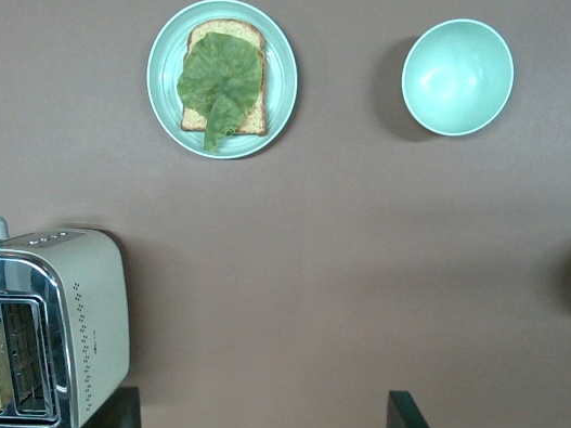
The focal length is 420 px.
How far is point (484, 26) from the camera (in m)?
0.498
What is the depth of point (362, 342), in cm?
64.6
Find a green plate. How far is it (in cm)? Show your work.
Pixel: (165, 63)
Edges: (147, 79), (297, 79)
Size in the image = 297 − 147 = 150 px
Actual size ≈ 19.9 cm
Depth = focal length × actual size / size in the image = 420 × 19.9 / 150 = 55.7 cm
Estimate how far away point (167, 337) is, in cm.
65.7
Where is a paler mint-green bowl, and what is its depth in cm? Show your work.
Pixel: (458, 66)
Edges: (457, 18), (457, 134)
Size in the image = 134 − 18 = 116 px
Actual size ≈ 13.6 cm
Depth = focal length × actual size / size in the image = 420 × 13.6 / 116 = 49.2 cm
